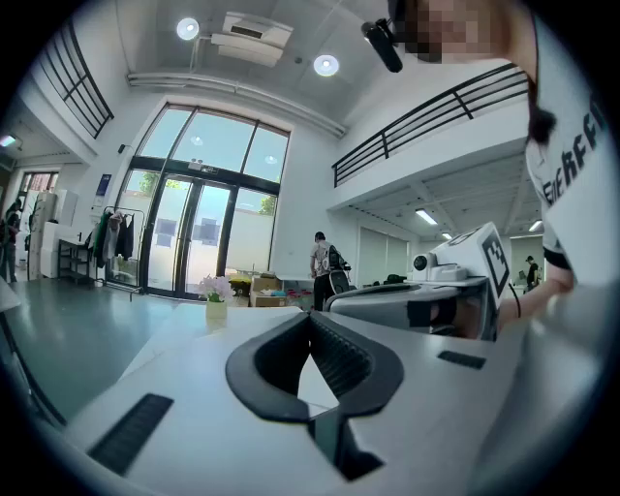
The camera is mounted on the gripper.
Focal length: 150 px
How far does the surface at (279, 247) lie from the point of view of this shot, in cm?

296.0 centimeters

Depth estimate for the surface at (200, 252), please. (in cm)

244.6 centimeters

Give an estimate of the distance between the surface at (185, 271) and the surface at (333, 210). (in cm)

350.3 centimeters

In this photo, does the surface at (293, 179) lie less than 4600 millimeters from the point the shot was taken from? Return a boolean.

True

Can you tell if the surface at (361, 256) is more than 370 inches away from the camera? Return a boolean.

False

